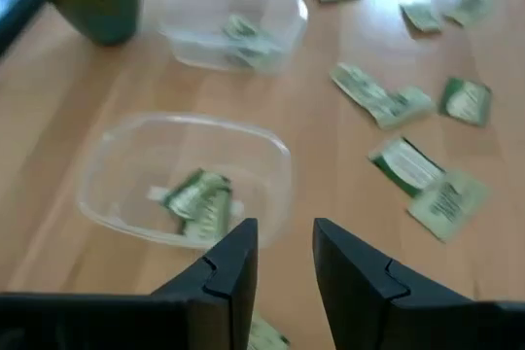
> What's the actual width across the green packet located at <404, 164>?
Roughly 5.0 cm
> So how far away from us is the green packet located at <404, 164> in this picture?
Roughly 26.8 cm
